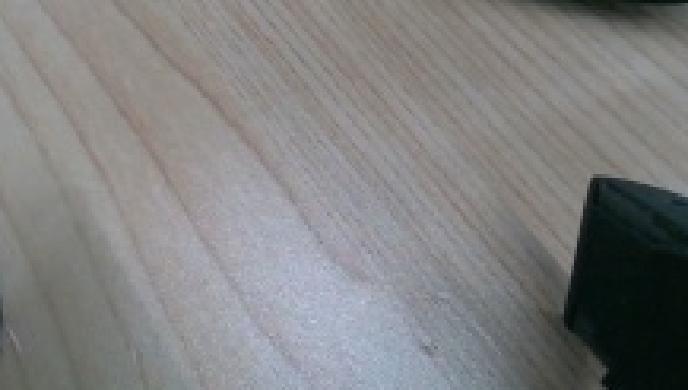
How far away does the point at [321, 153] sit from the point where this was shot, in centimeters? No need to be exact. 11 centimeters
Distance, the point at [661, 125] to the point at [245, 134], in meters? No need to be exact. 0.07 meters
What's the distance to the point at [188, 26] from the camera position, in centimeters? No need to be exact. 12 centimeters
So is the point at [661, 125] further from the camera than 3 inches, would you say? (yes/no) yes
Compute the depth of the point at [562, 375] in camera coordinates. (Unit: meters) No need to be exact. 0.10 meters
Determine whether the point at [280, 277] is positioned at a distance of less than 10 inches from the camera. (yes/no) yes
